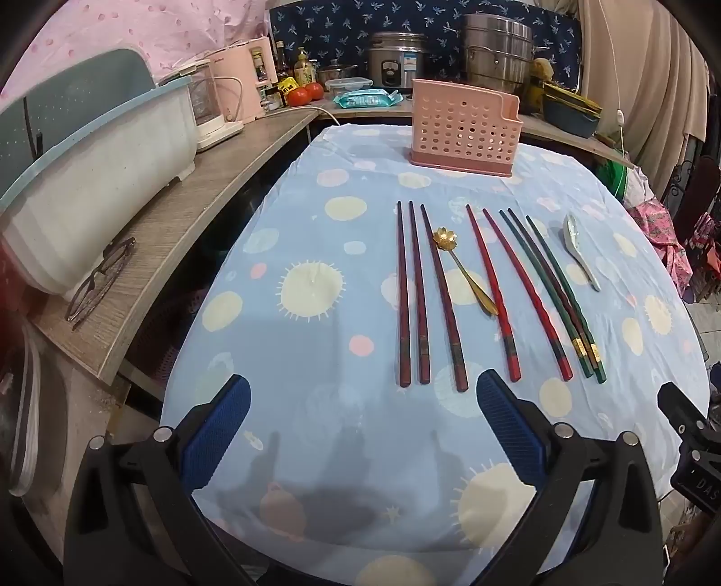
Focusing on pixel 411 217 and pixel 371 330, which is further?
pixel 411 217

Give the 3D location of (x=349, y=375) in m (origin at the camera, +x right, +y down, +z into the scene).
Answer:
(-0.008, 0.062, 0.201)

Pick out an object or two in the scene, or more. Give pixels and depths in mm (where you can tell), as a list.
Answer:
- white ceramic spoon (571, 234): 276 mm
- white tub (90, 180)
- gold flower spoon (464, 273): 261 mm
- light blue cloth (316, 316): 237 mm
- pink perforated utensil holder (464, 129): 354 mm
- wooden counter (180, 217): 288 mm

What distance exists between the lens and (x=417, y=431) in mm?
170

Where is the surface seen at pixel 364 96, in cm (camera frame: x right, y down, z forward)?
(1.0, -56.2, 65.4)

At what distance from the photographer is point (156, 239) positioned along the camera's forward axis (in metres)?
0.262

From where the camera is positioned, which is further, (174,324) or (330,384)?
(174,324)

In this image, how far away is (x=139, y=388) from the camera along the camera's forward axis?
245mm

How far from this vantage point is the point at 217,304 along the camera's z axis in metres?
0.253

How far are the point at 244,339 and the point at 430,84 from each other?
411 mm

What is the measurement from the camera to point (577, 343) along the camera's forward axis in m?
0.196

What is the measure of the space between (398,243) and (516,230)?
0.510 feet

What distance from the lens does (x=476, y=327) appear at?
8.71 inches

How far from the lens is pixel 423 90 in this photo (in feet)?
1.059

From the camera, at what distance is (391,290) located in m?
0.252

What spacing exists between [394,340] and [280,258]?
15.3cm

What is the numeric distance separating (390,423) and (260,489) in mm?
103
